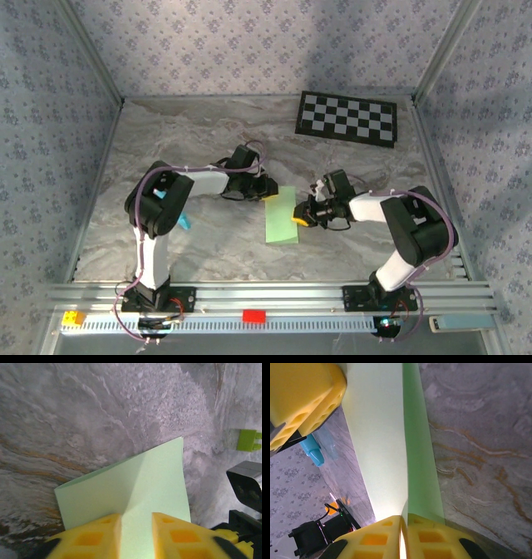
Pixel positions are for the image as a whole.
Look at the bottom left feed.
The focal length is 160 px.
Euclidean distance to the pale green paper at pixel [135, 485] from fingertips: 21 mm
